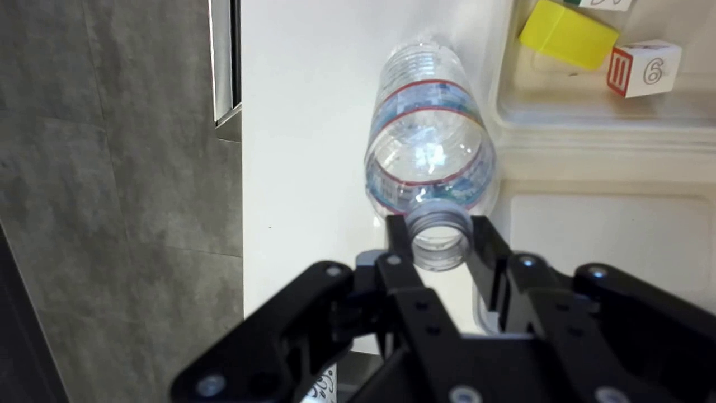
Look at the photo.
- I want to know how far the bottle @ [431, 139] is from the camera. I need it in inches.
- Along the camera's viewing axis, the bottle @ [431, 139] is 6.9 inches out.
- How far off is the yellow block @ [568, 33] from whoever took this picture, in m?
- The estimated depth of the yellow block @ [568, 33] from the camera is 0.273 meters.
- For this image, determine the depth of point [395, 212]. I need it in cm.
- The distance between the lens and point [395, 212] is 18.3 centimeters.
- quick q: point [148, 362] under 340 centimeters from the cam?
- Yes
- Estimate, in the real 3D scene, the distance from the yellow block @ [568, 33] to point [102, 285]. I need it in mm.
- The yellow block @ [568, 33] and point [102, 285] are 1916 millimeters apart.
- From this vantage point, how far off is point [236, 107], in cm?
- From the lens, point [236, 107] is about 38.3 centimeters away.
